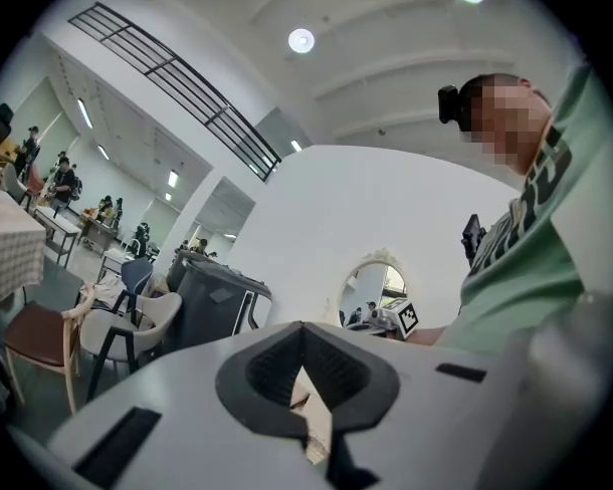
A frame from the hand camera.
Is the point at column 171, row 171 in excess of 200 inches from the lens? Nope
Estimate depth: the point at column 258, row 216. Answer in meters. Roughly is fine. 2.42
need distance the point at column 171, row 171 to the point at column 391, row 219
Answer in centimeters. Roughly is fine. 398
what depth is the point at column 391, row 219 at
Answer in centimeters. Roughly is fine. 113
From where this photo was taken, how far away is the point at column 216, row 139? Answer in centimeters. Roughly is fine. 201
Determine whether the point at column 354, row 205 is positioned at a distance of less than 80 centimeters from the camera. Nope
